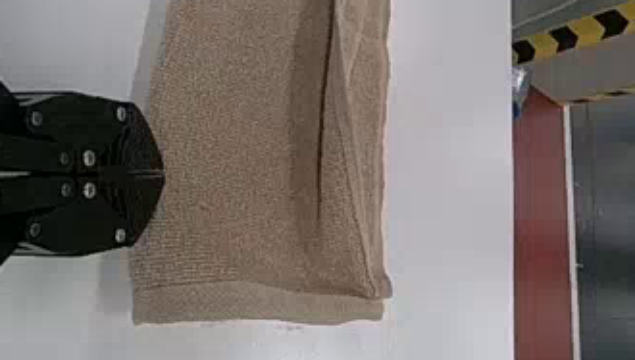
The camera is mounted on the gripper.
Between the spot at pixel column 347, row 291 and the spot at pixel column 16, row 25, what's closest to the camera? the spot at pixel column 16, row 25
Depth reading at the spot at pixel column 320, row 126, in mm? 274 mm
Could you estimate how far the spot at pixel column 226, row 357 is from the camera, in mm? 223 mm
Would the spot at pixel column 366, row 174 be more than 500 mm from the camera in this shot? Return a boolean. false
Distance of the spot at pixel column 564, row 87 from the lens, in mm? 2452 mm
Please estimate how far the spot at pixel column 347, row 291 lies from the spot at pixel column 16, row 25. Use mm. 228 mm
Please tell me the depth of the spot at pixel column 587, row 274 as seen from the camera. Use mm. 2766 mm
